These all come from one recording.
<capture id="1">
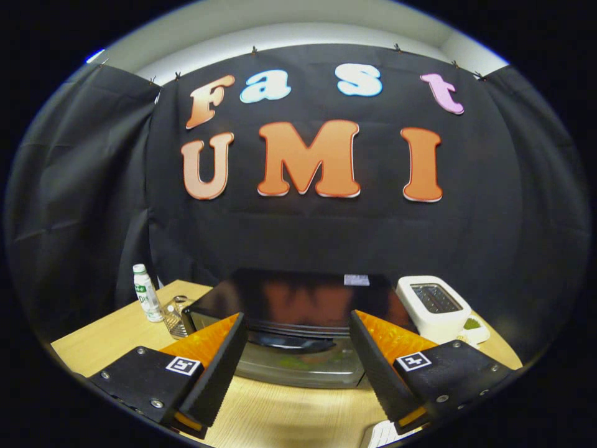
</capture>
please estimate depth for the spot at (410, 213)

About 56.6 centimeters.

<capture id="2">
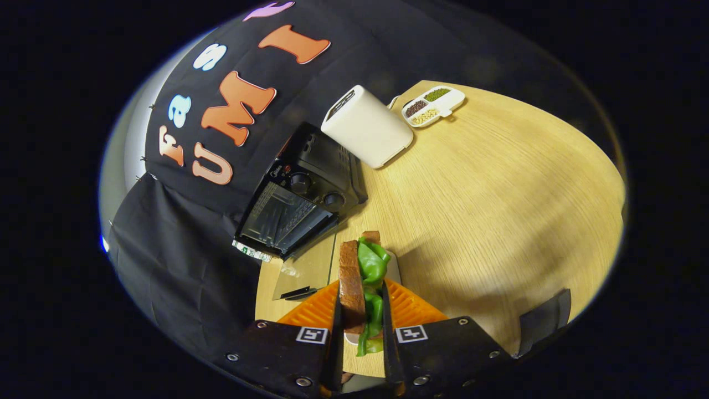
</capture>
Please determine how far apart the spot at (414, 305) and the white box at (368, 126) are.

approx 28.5 centimeters

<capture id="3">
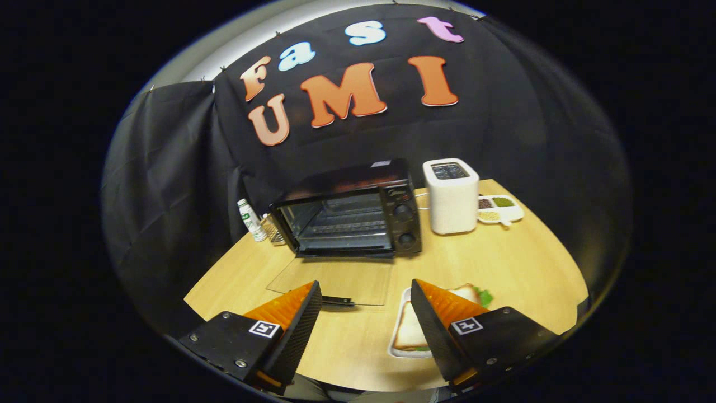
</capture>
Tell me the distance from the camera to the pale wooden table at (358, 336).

The camera is 23.8 centimeters from the pale wooden table at (358, 336).

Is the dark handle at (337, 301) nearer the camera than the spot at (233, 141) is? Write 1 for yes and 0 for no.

1

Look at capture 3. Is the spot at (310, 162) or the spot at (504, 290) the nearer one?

That would be the spot at (504, 290).

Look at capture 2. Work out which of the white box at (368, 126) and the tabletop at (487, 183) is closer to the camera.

The tabletop is the nearer one.

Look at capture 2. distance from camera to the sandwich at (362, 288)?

I'd estimate 10.8 centimeters.

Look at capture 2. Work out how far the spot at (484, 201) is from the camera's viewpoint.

Somewhere near 18.9 centimeters.

